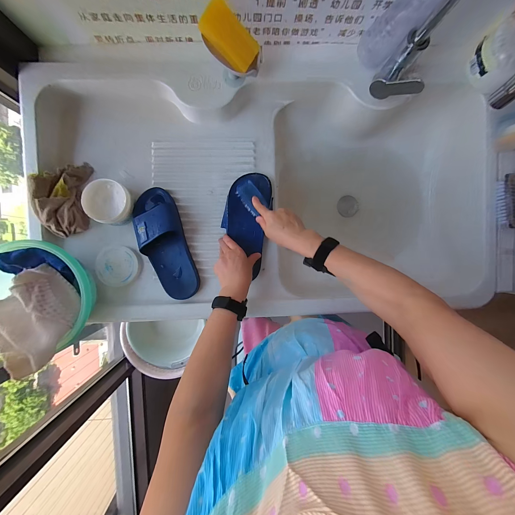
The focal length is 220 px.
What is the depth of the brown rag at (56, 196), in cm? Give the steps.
Edge pixels: (66, 165), (66, 237)
True span parallel to the image plane: about 16.6 cm
Span in the image = 237 - 165 = 72 px
Distance = focal length * true span / span in the image = 220 * 16.6 / 72 = 50.7 cm
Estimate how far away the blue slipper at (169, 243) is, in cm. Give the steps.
Edge pixels: (147, 189), (183, 300)
True span parallel to the image plane: about 26.8 cm
Span in the image = sqrt((183 - 147)^2 + (300 - 189)^2) = 117 px
Distance = focal length * true span / span in the image = 220 * 26.8 / 117 = 50.4 cm
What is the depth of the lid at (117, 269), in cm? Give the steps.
Edge pixels: (95, 266), (140, 266)
True span parallel to the image plane: about 10.7 cm
Span in the image = 140 - 95 = 45 px
Distance = focal length * true span / span in the image = 220 * 10.7 / 45 = 52.3 cm
